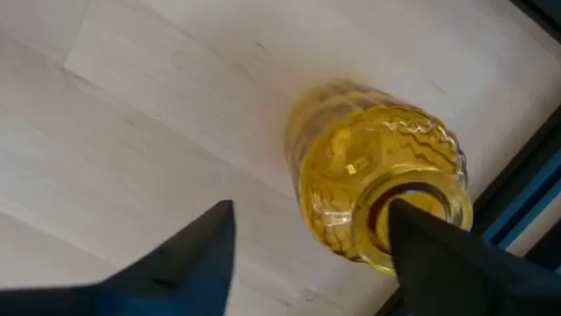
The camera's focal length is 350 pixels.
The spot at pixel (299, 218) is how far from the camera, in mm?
In camera coordinates, the spot at pixel (299, 218) has a depth of 201mm.

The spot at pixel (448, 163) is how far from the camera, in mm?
In camera coordinates, the spot at pixel (448, 163) has a depth of 110mm.

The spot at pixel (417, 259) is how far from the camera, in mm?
In camera coordinates, the spot at pixel (417, 259) has a depth of 85mm.

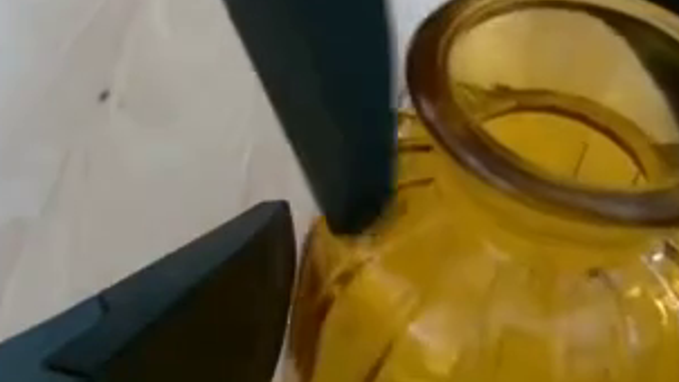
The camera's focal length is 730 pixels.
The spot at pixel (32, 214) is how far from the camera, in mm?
In camera coordinates, the spot at pixel (32, 214) has a depth of 195mm.

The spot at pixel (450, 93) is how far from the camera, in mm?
In camera coordinates, the spot at pixel (450, 93) has a depth of 78mm.

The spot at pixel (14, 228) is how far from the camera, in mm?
In camera coordinates, the spot at pixel (14, 228) has a depth of 192mm.

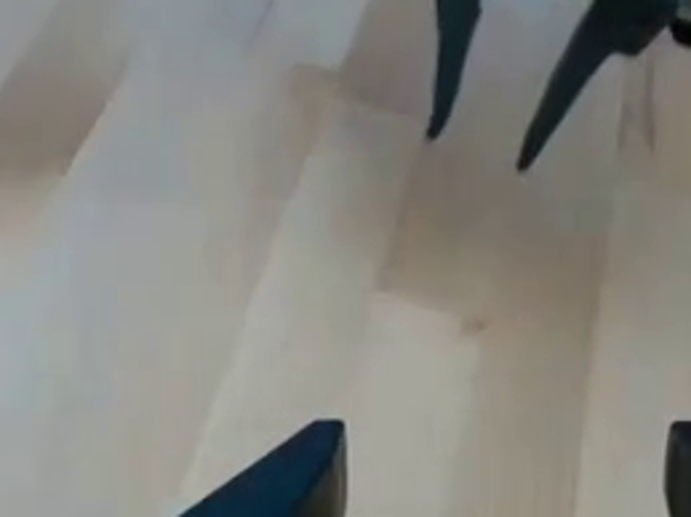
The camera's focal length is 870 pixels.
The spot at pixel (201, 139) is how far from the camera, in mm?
In camera coordinates, the spot at pixel (201, 139) has a depth of 397mm.

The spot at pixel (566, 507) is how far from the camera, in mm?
In camera coordinates, the spot at pixel (566, 507) has a depth of 315mm.

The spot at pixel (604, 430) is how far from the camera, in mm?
In camera coordinates, the spot at pixel (604, 430) has a depth of 333mm.

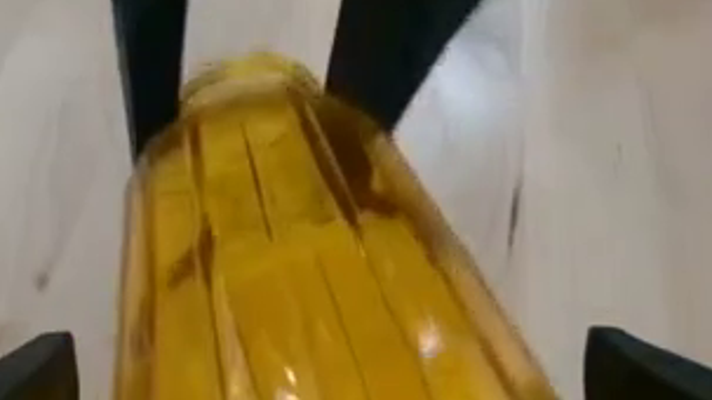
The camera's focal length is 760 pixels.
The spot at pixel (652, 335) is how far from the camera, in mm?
In camera coordinates, the spot at pixel (652, 335) has a depth of 242mm.

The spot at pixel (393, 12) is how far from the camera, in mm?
In camera coordinates, the spot at pixel (393, 12) has a depth of 164mm.

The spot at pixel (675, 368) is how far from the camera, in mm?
In camera coordinates, the spot at pixel (675, 368) has a depth of 96mm.

